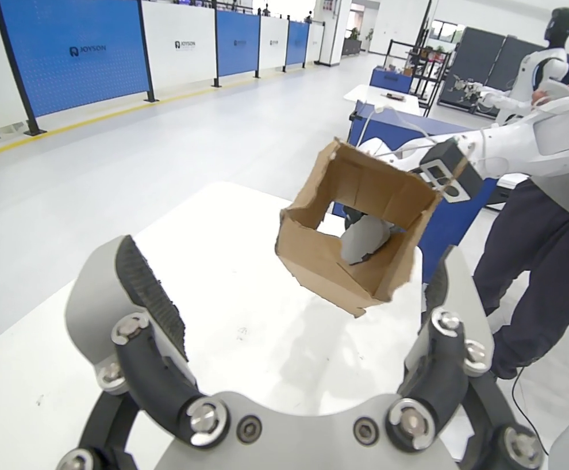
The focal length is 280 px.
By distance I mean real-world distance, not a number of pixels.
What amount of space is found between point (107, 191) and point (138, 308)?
210.3 cm

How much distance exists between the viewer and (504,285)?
38.56 inches

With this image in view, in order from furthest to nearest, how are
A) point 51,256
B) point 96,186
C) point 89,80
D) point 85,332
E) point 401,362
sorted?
point 89,80, point 96,186, point 51,256, point 401,362, point 85,332

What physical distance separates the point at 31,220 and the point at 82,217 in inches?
10.34

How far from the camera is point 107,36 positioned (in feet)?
8.579

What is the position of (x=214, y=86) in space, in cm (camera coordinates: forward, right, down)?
(421.2, -105.8, -224.6)

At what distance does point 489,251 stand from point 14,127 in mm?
3461

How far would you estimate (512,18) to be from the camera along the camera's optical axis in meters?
4.860

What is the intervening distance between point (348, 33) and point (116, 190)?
701.1 cm

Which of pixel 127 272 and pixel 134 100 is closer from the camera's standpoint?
pixel 127 272

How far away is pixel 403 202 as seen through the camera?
205 mm

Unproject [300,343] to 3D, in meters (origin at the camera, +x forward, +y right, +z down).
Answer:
(0.436, 0.026, 0.173)

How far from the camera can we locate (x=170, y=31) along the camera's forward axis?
10.502ft

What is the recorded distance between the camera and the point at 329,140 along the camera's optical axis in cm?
299.8

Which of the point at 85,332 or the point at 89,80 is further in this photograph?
the point at 89,80

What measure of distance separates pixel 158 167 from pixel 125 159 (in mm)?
290

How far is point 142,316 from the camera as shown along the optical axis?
0.080 metres

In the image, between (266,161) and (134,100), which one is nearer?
(266,161)

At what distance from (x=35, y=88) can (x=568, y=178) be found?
3.386 meters

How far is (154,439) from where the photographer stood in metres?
0.323

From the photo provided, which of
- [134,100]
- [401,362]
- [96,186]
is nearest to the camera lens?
[401,362]

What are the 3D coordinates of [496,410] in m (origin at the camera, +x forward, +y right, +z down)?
(0.063, 0.054, 0.045)

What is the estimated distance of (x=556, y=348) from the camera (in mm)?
1198
